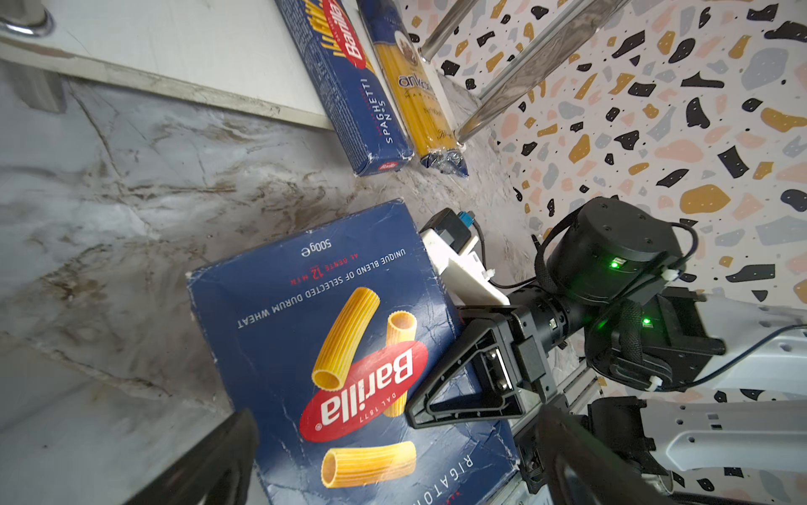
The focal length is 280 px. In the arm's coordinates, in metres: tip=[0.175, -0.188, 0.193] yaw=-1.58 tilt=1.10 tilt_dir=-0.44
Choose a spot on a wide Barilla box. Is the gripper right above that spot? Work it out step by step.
Wide Barilla box: at (343, 74)
Where the gripper would land: (297, 421)
Error right in the picture ≈ -0.003 m
Error up in the picture ≈ 0.284 m
Picture right, in the arm's axes = (cos(yaw), sin(yaw)) = (cos(-1.58), sin(-1.58)) = (-0.009, -1.000)
Picture up, in the arm's axes = (-sin(yaw), cos(yaw)) = (1.000, -0.009)
Move = error right × picture right + error up × picture up = -0.003 × (-0.009, -1.000) + 0.284 × (1.000, -0.009) = (0.284, 0.000) m
New position = tip + move = (0.175, -0.188) + (0.284, 0.000) = (0.459, -0.188) m
Distance to move = √(0.284² + 0.000²) = 0.284 m
Lined up (within 0.02 m)? 0.284 ≥ 0.02, so no
